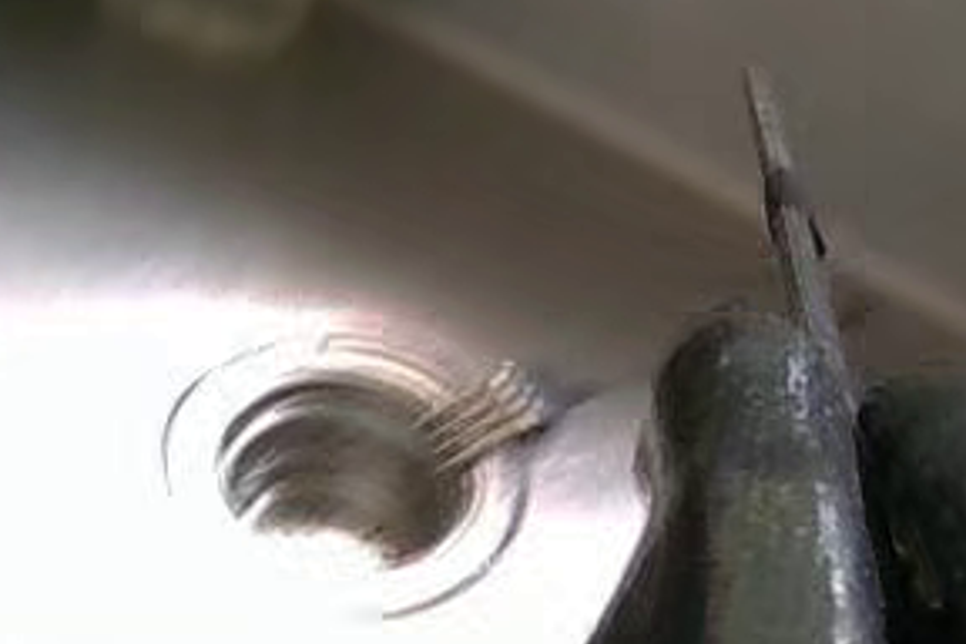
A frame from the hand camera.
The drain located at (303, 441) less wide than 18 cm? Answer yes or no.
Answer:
yes
